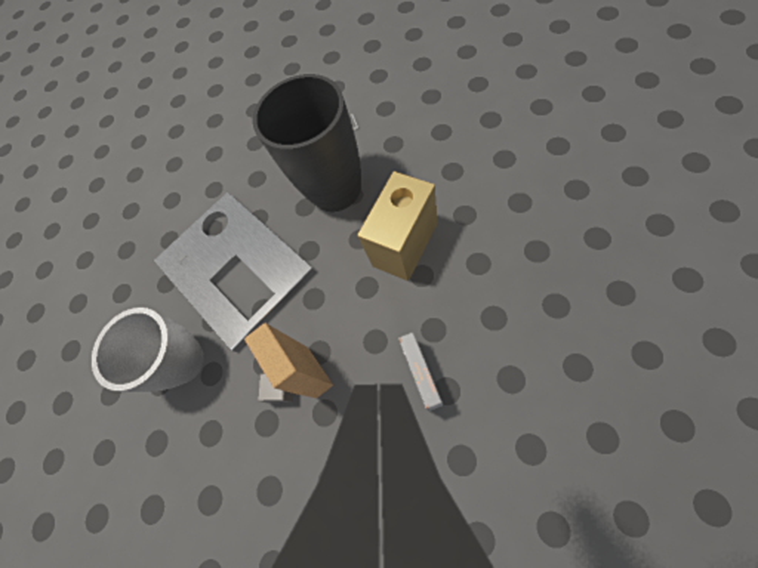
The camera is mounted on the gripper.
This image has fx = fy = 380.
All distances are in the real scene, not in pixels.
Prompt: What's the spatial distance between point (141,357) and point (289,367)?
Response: around 19.6 centimeters

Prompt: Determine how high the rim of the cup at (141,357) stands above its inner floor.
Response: around 7.2 centimeters

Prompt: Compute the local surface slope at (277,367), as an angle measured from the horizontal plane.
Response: around 0°

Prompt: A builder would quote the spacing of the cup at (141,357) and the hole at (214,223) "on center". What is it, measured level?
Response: around 15.6 centimeters

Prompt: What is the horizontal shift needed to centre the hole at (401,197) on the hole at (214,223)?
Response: around 22.4 centimeters

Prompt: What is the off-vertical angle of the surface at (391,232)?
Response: around 90°

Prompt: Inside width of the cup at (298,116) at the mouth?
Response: around 7.5 centimeters

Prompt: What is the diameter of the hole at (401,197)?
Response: around 2.1 centimeters

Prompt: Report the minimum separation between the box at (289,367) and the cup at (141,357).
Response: around 8.2 centimeters

